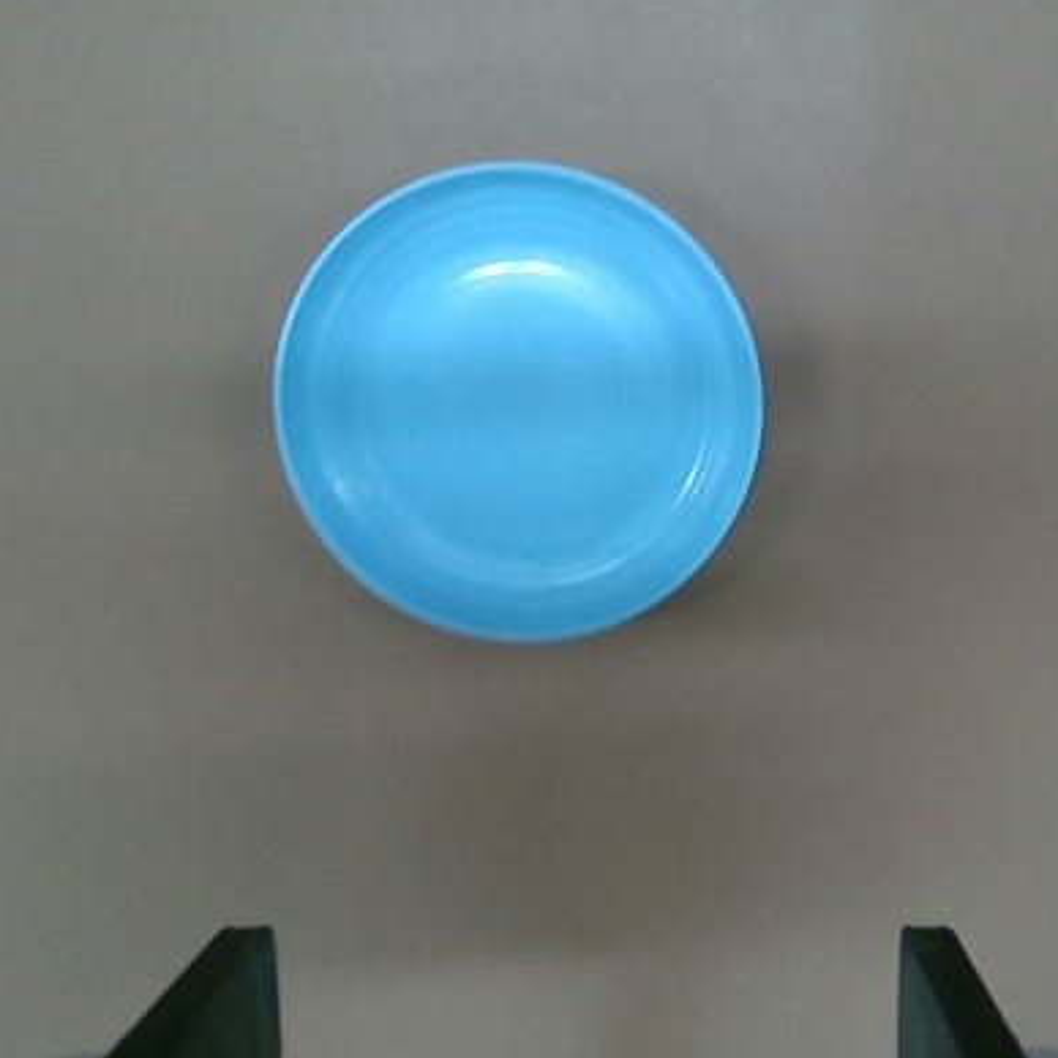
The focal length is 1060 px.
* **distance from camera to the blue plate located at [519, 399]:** 44.7cm
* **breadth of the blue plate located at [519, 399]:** 19.7cm
